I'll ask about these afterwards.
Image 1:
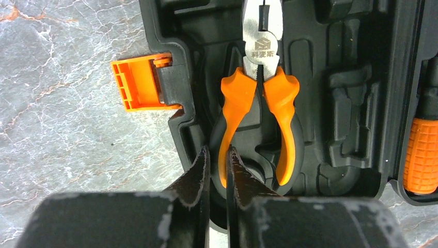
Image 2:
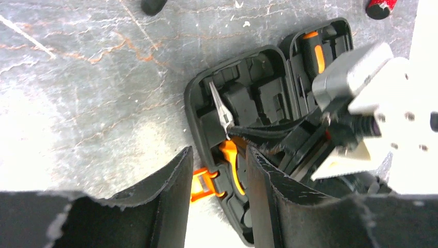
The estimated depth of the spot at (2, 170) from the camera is 182 mm.
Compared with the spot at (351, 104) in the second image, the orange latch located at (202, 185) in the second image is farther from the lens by 180 mm.
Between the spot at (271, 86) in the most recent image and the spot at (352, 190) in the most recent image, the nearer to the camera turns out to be the spot at (352, 190) in the most recent image.
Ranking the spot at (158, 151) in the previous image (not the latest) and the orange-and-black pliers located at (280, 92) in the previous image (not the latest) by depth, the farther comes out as the spot at (158, 151) in the previous image (not the latest).
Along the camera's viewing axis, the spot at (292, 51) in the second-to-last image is 154 mm out.
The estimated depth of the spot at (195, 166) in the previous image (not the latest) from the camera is 107 mm.
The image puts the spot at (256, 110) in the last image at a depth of 278 mm.
